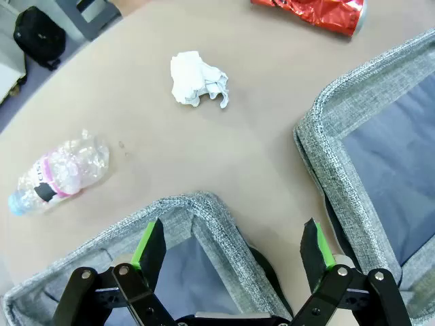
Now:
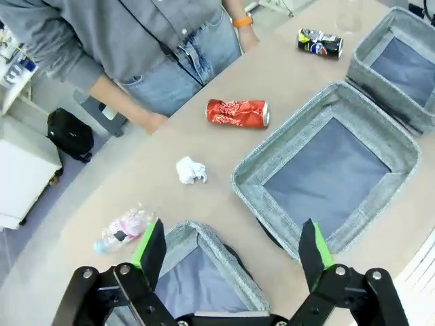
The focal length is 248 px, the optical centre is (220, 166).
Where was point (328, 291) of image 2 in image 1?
on the gripper
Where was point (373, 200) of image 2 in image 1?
out of view
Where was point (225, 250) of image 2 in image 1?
[257, 265]
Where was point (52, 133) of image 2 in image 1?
[19, 34]
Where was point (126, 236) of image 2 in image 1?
[55, 193]
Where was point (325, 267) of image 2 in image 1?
on the gripper
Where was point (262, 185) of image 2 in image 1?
[339, 139]
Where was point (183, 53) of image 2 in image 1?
out of view
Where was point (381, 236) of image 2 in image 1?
out of view
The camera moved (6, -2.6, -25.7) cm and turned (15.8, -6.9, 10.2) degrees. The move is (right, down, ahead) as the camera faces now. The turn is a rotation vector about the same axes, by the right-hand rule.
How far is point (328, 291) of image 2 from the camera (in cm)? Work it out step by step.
Same point in image 1: it moves with the camera, so can't triangulate
Depth ≈ 8.4 cm
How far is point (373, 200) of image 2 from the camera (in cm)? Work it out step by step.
Same point in image 1: out of view, so can't triangulate
Depth ≈ 39.1 cm
